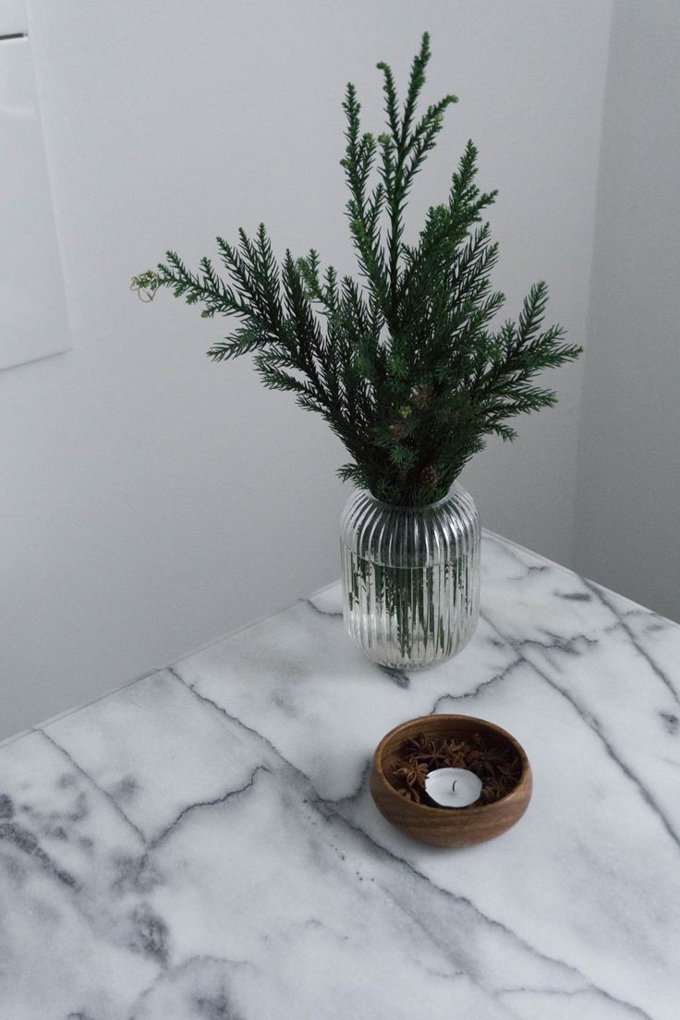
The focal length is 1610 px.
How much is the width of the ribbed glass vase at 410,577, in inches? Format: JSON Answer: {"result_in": 4.0}
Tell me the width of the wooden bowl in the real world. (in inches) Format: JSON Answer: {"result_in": 4.3}
